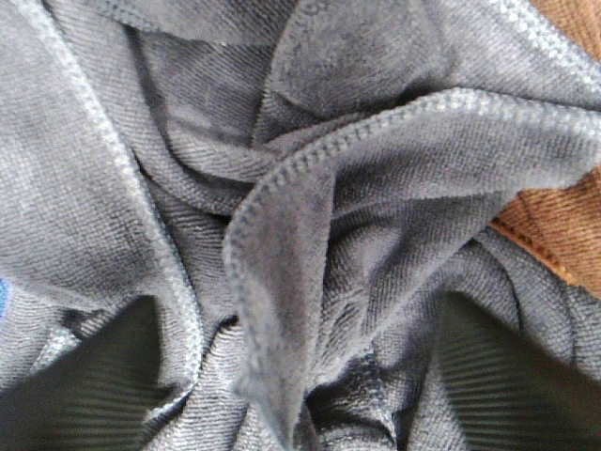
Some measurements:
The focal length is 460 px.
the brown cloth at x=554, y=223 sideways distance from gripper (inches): 2.8 right
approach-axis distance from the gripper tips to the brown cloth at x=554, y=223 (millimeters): 17
